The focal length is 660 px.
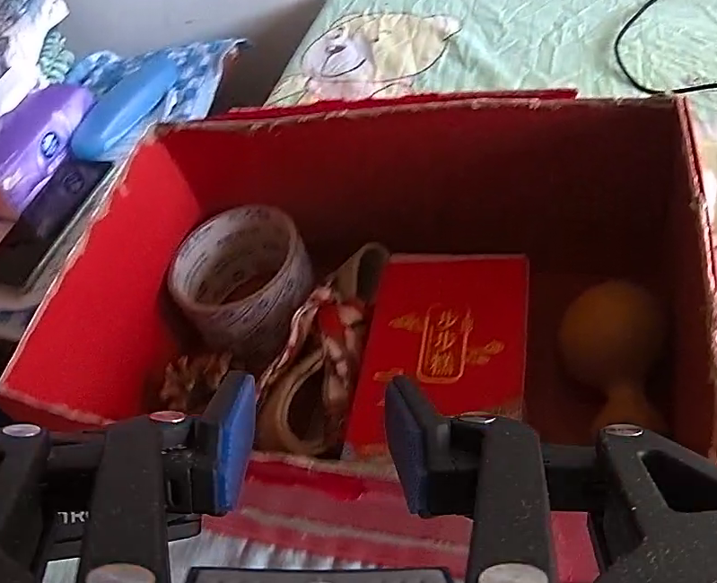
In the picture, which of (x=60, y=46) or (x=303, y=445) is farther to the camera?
(x=60, y=46)

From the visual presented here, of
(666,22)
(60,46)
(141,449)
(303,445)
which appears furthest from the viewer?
(60,46)

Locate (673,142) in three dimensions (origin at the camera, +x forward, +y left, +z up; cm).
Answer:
(28.3, -14.7, 6.6)

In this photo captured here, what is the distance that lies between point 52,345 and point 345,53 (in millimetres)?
413

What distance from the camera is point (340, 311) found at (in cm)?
34.5

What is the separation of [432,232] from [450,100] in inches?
3.47

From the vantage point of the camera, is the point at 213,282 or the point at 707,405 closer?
the point at 707,405

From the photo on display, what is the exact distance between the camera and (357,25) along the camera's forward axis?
62.6 centimetres

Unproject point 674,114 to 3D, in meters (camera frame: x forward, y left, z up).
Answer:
(0.271, -0.144, 0.076)

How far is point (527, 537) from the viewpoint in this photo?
6.7cm

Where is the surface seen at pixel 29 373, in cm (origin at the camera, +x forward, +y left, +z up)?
(27.7, 14.8, -4.0)

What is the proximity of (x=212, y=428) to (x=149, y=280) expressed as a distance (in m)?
0.28

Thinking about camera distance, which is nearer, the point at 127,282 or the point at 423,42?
the point at 127,282

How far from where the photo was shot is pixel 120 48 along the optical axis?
2.767ft

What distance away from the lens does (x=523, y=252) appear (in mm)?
367

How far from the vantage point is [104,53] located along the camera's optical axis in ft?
2.57

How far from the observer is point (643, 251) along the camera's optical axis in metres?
0.34

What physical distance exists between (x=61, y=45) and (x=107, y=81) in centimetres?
11.0

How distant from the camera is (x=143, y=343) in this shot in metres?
0.36

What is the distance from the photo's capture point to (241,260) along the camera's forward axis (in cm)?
42.5

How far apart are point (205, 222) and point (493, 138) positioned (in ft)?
0.59

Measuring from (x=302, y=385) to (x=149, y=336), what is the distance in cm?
9.8

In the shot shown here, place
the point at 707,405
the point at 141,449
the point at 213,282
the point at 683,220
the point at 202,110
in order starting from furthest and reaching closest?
1. the point at 202,110
2. the point at 213,282
3. the point at 683,220
4. the point at 707,405
5. the point at 141,449
